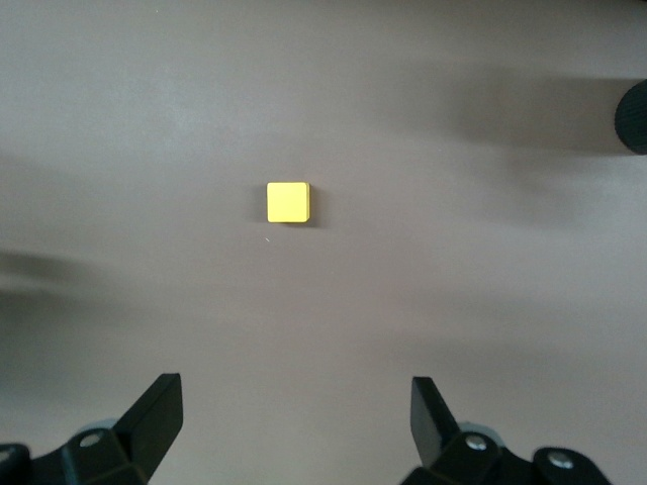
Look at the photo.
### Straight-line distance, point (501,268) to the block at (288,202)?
About 30 cm

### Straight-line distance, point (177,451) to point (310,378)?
About 24 cm

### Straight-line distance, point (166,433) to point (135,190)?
About 49 cm

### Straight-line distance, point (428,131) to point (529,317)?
About 29 cm

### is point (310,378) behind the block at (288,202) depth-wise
Yes

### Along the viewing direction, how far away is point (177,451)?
About 60 cm

